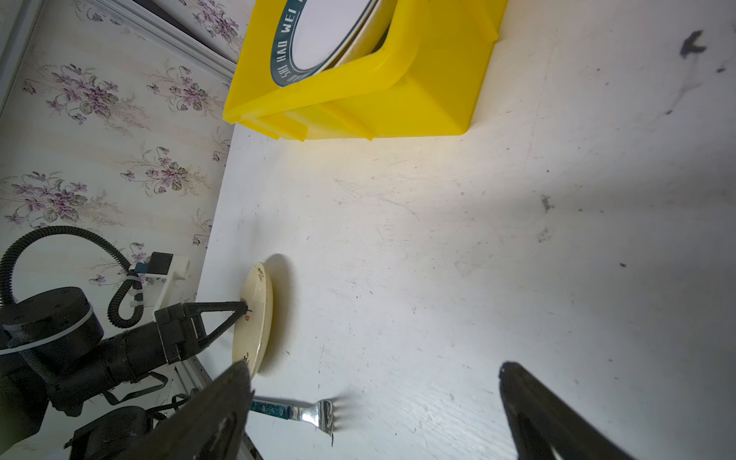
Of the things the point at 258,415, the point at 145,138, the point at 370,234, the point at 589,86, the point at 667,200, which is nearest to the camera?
the point at 667,200

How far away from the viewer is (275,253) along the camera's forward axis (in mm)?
384

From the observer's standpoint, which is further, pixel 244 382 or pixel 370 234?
pixel 370 234

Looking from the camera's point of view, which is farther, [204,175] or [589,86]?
[204,175]

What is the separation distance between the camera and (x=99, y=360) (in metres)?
0.306

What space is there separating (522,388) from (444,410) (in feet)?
0.356

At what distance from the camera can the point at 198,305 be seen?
1.198 feet

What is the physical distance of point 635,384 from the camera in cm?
11.4

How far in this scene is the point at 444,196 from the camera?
20.1cm

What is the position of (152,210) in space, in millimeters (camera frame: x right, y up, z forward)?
(-555, 41, 648)

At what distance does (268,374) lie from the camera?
33.2 cm

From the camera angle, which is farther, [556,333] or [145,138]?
[145,138]

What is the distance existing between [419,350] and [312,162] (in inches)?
10.52

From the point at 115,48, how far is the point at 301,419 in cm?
85.7

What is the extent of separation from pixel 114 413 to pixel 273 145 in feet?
1.477

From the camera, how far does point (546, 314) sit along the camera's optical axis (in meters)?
0.141

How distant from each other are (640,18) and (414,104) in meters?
0.124

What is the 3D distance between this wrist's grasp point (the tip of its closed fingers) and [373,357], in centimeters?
13.4

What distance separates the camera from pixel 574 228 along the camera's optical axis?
0.460ft

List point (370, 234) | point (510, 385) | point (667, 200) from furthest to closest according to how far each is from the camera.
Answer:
1. point (370, 234)
2. point (667, 200)
3. point (510, 385)

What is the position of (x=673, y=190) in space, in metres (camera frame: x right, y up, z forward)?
(0.137, 0.016, 0.117)

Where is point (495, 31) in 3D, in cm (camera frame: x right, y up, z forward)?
(8.5, 12.8, 17.9)

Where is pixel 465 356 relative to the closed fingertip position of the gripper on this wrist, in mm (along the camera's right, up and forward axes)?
(60, -27, 71)

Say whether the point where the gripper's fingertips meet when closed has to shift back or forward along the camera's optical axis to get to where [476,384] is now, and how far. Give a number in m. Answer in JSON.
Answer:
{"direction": "forward", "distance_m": 0.064}

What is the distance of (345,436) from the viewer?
22.2 cm

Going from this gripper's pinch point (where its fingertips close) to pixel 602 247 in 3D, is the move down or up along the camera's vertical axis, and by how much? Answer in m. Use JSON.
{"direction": "up", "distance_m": 0.041}

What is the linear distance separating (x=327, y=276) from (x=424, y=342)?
5.25 inches
